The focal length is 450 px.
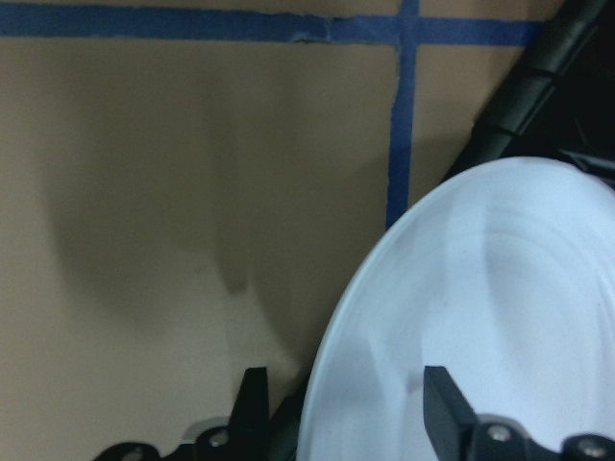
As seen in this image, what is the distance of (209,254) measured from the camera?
182mm

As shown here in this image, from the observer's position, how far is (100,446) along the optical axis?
19.4cm

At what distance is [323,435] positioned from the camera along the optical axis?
0.154 m

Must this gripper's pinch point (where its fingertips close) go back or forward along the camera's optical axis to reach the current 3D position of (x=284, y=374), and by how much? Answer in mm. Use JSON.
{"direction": "forward", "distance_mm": 47}

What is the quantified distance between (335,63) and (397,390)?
5.12 inches

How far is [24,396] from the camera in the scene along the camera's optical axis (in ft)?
0.586

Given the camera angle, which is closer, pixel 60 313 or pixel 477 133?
pixel 60 313

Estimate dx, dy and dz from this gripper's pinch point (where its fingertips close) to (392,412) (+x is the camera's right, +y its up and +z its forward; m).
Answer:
(0.020, -0.013, 0.013)

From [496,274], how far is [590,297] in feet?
0.172

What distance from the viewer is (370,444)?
0.167m

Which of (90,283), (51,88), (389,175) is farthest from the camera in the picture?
(389,175)

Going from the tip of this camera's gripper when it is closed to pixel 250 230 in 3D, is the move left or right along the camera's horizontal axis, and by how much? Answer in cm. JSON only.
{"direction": "left", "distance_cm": 3.7}

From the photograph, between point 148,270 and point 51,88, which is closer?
point 51,88

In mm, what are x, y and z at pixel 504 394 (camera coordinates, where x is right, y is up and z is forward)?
(87, -73, 201)

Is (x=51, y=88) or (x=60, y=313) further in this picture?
(x=60, y=313)

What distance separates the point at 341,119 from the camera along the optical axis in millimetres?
180

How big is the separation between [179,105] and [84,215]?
0.177ft

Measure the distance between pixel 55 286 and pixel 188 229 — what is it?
54 mm

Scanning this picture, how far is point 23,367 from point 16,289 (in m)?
0.033

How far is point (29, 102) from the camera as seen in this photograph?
0.150 m

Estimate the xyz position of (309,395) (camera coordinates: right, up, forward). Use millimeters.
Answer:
(0, -56, 152)

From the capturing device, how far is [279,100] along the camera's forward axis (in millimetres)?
172

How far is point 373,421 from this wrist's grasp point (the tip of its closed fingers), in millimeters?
19

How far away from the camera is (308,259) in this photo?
194 millimetres

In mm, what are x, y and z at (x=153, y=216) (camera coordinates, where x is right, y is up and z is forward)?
(-60, 6, 172)

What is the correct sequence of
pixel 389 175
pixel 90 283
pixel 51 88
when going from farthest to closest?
pixel 389 175, pixel 90 283, pixel 51 88

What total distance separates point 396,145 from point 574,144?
0.231 feet
